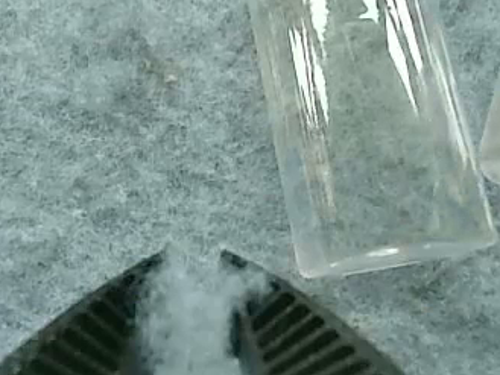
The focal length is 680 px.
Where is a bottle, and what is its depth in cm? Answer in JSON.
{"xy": [377, 166], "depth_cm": 17.3}
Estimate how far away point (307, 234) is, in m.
0.168
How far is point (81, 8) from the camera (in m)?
0.182
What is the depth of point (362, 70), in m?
0.178
